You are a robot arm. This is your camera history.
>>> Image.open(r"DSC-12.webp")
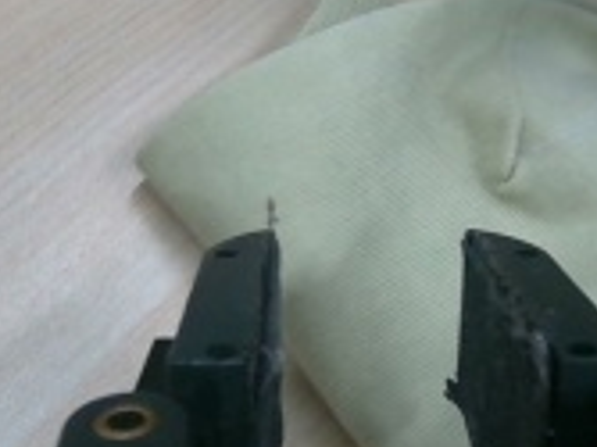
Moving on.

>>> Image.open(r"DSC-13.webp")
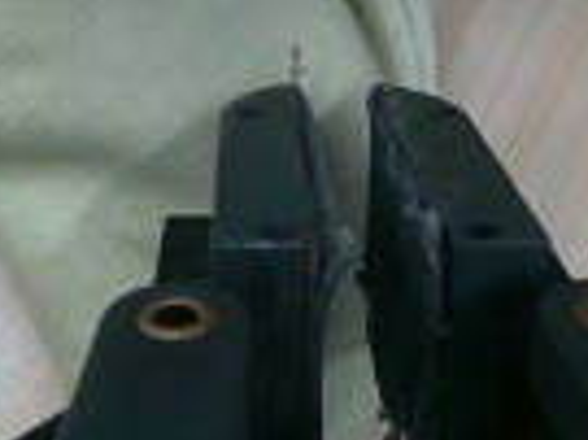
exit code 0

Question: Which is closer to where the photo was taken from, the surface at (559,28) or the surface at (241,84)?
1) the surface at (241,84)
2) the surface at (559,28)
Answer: 1) the surface at (241,84)

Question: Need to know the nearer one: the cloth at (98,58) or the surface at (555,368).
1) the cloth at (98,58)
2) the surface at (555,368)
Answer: 2) the surface at (555,368)

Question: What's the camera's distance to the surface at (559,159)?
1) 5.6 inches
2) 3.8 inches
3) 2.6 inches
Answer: 1) 5.6 inches

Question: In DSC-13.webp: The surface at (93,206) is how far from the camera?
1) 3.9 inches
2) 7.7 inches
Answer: 1) 3.9 inches

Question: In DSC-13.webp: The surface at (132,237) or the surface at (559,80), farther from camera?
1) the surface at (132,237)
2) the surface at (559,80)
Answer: 2) the surface at (559,80)

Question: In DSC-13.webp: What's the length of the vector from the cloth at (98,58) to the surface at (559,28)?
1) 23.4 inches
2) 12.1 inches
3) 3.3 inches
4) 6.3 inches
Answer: 3) 3.3 inches

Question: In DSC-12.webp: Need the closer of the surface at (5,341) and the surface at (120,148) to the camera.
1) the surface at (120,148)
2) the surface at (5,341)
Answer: 2) the surface at (5,341)

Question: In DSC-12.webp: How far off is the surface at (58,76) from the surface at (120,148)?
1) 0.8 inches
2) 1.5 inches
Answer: 1) 0.8 inches

